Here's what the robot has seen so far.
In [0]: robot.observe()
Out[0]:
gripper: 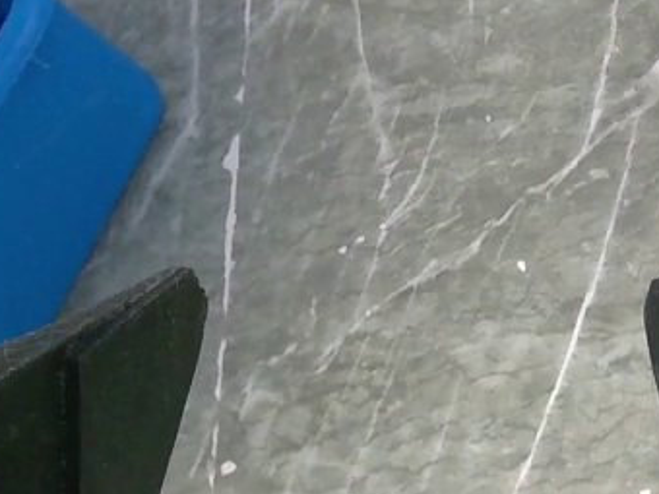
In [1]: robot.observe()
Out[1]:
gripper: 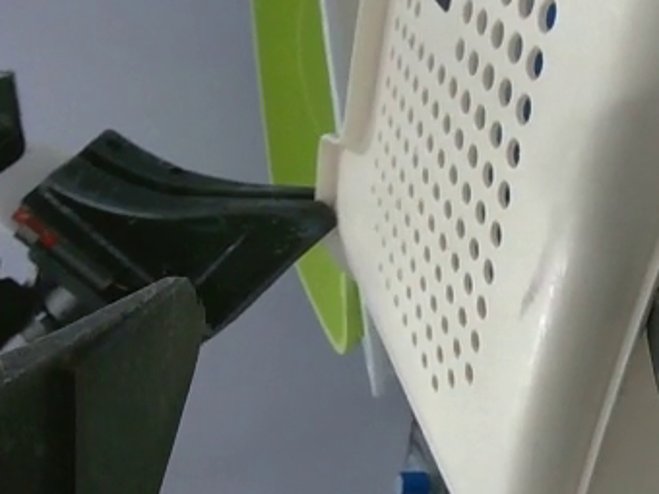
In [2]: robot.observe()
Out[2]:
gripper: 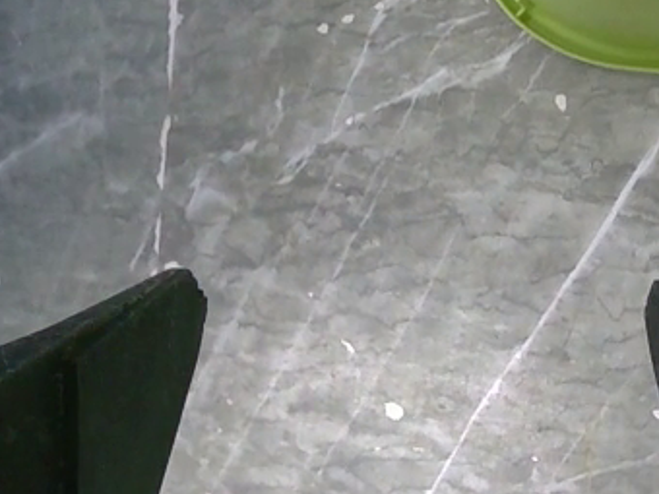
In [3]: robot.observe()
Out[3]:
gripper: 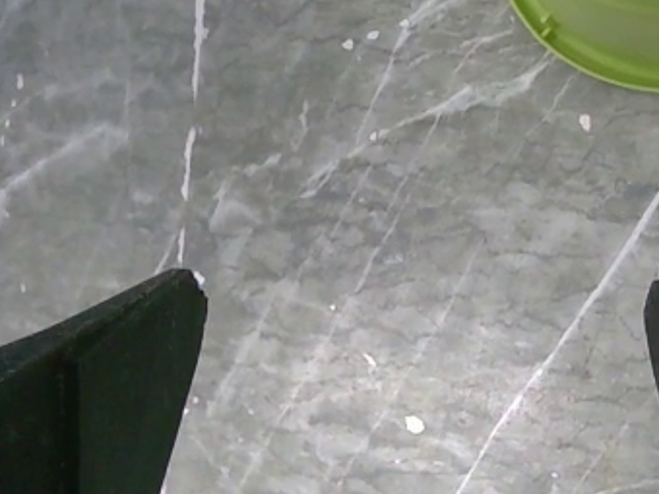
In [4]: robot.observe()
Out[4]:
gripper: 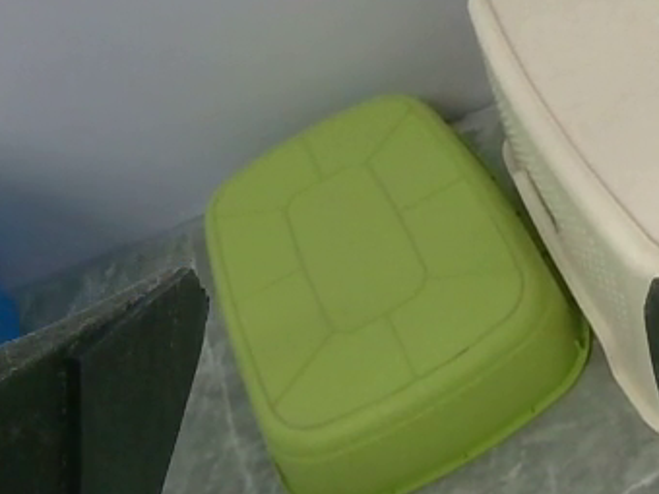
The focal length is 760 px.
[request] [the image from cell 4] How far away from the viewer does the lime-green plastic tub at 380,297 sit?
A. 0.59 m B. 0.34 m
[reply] A
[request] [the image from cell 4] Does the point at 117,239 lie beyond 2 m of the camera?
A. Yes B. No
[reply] B
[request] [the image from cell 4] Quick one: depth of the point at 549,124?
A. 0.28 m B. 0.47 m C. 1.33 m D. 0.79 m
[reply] B
